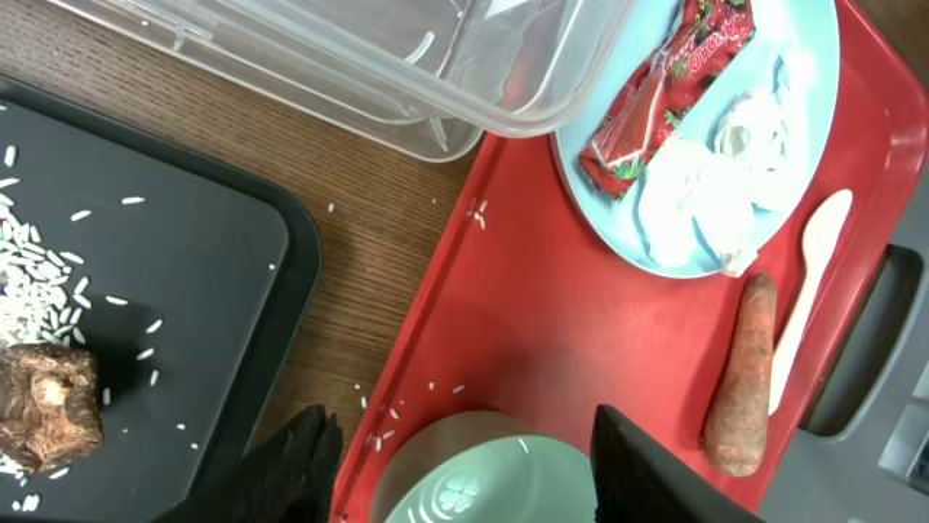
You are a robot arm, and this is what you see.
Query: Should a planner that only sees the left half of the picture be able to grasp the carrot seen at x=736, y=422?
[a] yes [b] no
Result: [b]
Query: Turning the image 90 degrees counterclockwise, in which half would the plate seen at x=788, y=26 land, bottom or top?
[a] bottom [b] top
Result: [b]
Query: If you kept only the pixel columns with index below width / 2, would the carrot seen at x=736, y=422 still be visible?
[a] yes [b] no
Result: [b]
